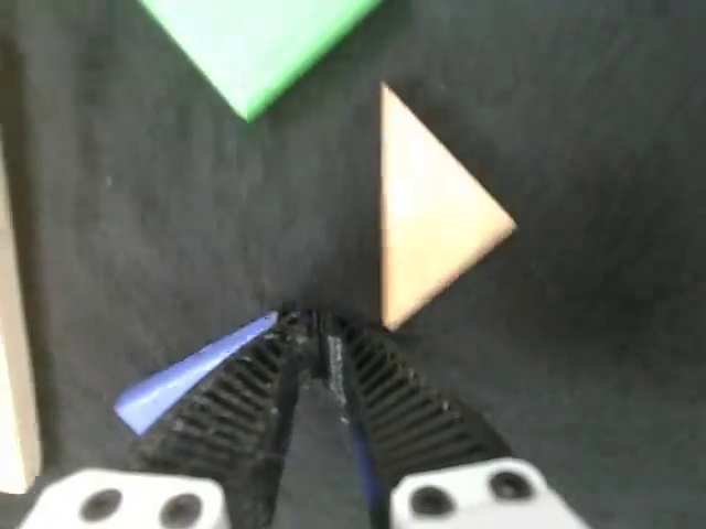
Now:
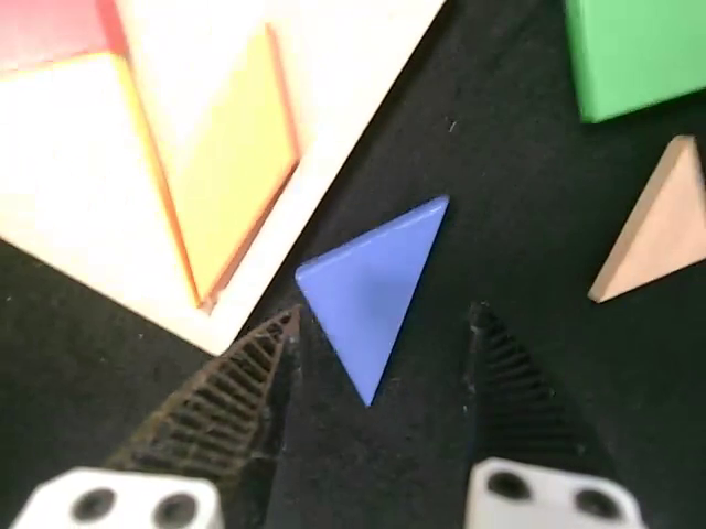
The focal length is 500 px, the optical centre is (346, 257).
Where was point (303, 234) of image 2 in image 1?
[35, 350]
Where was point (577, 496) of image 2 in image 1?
on the gripper
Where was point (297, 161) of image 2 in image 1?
out of view
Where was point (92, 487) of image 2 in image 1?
on the gripper
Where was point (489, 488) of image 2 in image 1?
on the gripper
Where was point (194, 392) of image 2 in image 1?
on the gripper
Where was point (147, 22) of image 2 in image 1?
out of view
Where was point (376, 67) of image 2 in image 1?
out of view
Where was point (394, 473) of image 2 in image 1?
out of view
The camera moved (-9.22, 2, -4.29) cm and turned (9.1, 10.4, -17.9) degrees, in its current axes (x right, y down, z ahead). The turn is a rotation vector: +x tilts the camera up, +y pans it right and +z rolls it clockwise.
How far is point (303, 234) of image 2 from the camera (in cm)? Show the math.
In image 1: (35, 350)
Lens distortion: small
Corrected for the turn = (35, 350) rotated by (-9.1, -10.4, 17.9) degrees = (-151, 318)
Parallax in x = -151 - 303 = -454 px
Pixels from centre = -151 - 346 = -497 px
Depth = (focal length * move right - pixels from centre * move ahead) / parallax = (500 * (-9.22) - (-497) * (-4.29)) / (-454) = (-4610 - 2132.13) / (-454) = -6742.13 / (-454) = 14.9 cm
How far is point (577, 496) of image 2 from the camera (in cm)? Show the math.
In image 1: it moves with the camera, so can't triangulate
Depth ~ 7.3 cm
